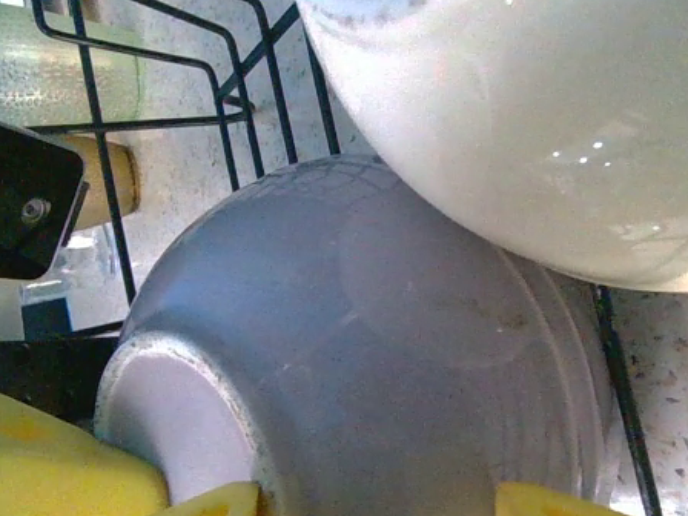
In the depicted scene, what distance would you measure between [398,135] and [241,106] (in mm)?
203

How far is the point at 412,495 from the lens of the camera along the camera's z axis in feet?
0.283

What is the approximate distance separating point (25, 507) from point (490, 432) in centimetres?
7.8

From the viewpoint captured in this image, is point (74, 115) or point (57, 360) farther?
point (74, 115)

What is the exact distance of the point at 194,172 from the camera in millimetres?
345

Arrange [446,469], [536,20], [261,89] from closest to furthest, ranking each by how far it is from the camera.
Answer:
[536,20] → [446,469] → [261,89]

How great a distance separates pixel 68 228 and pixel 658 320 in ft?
0.551

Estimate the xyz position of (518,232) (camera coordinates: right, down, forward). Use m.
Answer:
(0.024, -0.004, 0.083)

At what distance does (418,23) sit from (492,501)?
69 mm

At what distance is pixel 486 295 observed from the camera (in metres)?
0.098

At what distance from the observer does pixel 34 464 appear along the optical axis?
102 millimetres

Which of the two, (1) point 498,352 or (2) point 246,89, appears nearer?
(1) point 498,352

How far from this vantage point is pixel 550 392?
9.9 cm

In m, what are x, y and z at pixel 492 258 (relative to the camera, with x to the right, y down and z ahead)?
(0.025, 0.000, 0.100)

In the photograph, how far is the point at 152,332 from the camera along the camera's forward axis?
4.01 inches

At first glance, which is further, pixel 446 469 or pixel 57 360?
pixel 57 360

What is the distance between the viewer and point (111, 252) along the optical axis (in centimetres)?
53.6

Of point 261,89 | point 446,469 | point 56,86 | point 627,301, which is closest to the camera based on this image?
point 446,469

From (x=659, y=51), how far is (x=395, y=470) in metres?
0.063

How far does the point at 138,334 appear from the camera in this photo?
4.15 inches

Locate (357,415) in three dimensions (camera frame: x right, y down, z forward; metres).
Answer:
(0.002, 0.023, 0.085)

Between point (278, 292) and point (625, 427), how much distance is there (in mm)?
90

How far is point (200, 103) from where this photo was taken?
32.5 centimetres
